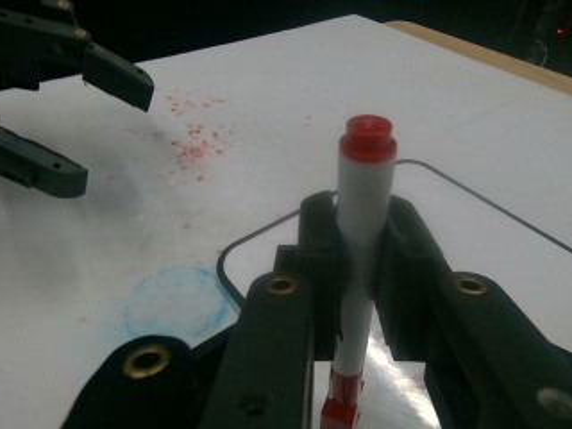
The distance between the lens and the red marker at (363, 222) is 8.3 centimeters.
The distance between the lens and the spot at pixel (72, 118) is 32.5 centimeters.
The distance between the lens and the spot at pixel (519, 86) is 36.0 centimeters.
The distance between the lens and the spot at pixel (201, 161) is 27.7 centimeters.
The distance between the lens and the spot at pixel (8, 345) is 17.9 centimeters.
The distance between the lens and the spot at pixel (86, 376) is 16.6 centimeters.
